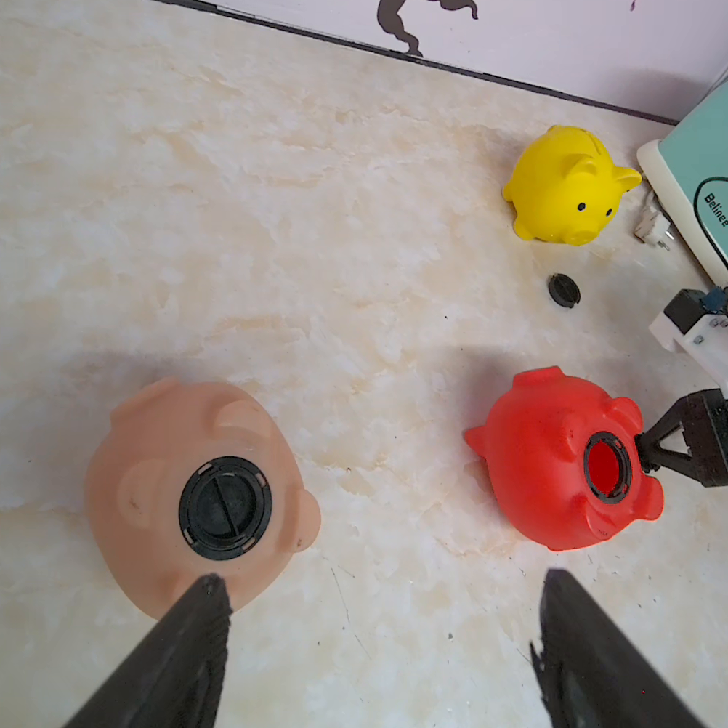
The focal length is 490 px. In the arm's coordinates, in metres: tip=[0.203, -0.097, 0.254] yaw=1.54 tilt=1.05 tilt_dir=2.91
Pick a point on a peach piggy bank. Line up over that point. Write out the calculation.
Peach piggy bank: pixel (201, 503)
Spot straight below the gripper: (247, 629)
Offset right in the picture ≈ -0.036 m
Offset up in the picture ≈ 0.048 m
Picture right, in the arm's axes = (cos(yaw), sin(yaw)) = (cos(1.54), sin(1.54)) = (0.031, 1.000)
Picture up, in the arm's axes = (-sin(yaw), cos(yaw)) = (-1.000, 0.031)
Move = offset right · picture right + offset up · picture up = -0.036 · (0.031, 1.000) + 0.048 · (-1.000, 0.031) = (-0.049, -0.035) m
Goal = tip + move = (0.203, -0.097) + (-0.049, -0.035) = (0.154, -0.132) m
Distance to move = √((-0.049)² + (-0.035)²) = 0.060 m
Already lined up (within 0.02 m)? 0.060 ≥ 0.02, so no
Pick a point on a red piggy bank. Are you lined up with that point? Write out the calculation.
Red piggy bank: pixel (555, 439)
Spot straight below the gripper: (247, 629)
Offset right in the picture ≈ 0.173 m
Offset up in the picture ≈ 0.098 m
Picture right, in the arm's axes = (cos(yaw), sin(yaw)) = (cos(1.54), sin(1.54)) = (0.031, 1.000)
Picture up, in the arm's axes = (-sin(yaw), cos(yaw)) = (-1.000, 0.031)
Move = offset right · picture right + offset up · picture up = 0.173 · (0.031, 1.000) + 0.098 · (-1.000, 0.031) = (-0.093, 0.176) m
Goal = tip + move = (0.203, -0.097) + (-0.093, 0.176) = (0.110, 0.079) m
Distance to move = √((-0.093)² + 0.176²) = 0.199 m
Lined up (within 0.02 m)? 0.199 ≥ 0.02, so no
